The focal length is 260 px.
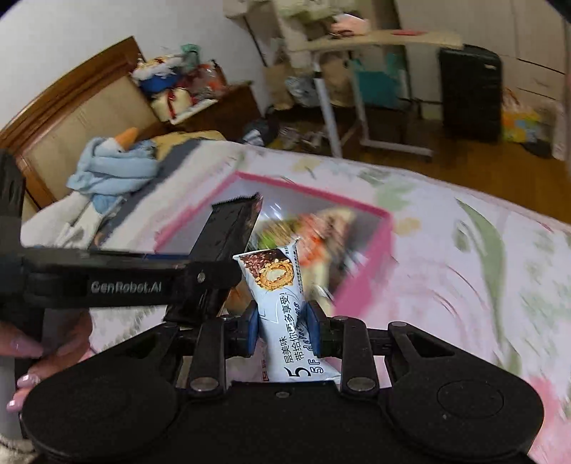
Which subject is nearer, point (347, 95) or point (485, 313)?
point (485, 313)

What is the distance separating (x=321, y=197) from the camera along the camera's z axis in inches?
13.83

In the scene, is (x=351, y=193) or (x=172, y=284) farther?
(x=351, y=193)

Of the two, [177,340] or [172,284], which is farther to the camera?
[172,284]

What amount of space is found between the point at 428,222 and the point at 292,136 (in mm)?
1302

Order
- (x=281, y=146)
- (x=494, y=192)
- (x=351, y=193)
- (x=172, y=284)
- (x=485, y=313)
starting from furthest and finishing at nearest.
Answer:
1. (x=281, y=146)
2. (x=494, y=192)
3. (x=351, y=193)
4. (x=485, y=313)
5. (x=172, y=284)

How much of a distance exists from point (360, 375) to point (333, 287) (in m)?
0.177

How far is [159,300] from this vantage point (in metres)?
0.107

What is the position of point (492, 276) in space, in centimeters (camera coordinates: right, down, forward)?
(28.2, 3.9, 27.3)

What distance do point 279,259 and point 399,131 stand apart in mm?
1390

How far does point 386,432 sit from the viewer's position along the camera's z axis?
41mm

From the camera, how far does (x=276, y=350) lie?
115 mm

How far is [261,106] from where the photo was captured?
1.664 metres

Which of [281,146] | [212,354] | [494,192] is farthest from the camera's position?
[281,146]

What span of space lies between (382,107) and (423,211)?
112.4cm

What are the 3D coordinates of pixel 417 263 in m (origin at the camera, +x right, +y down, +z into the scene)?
(0.187, 0.023, 0.335)

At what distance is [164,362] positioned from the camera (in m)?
0.065

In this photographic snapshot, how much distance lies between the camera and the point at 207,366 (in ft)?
0.210

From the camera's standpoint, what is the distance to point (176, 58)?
967 millimetres

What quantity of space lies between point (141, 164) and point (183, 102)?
478mm

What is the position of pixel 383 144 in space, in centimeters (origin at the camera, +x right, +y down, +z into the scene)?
(50.9, -51.6, 120.2)

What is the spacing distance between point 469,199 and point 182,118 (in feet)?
3.550

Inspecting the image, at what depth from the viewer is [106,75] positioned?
33.90 inches
